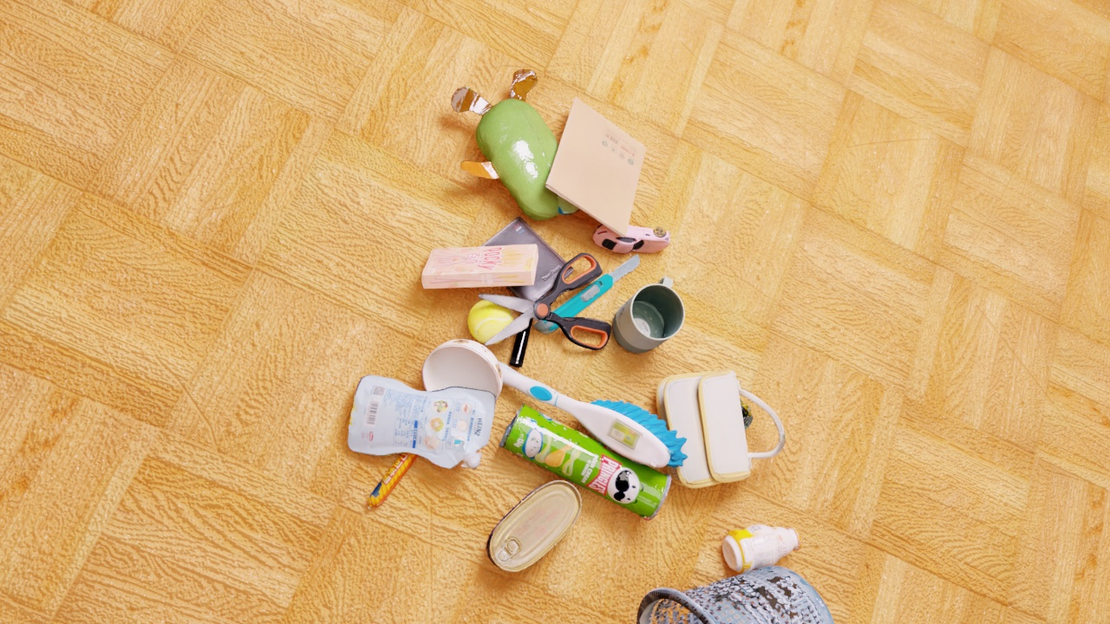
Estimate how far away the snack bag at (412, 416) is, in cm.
107.7
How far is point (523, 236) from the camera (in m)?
1.18
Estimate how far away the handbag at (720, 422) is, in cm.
115.3
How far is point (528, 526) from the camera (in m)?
1.07
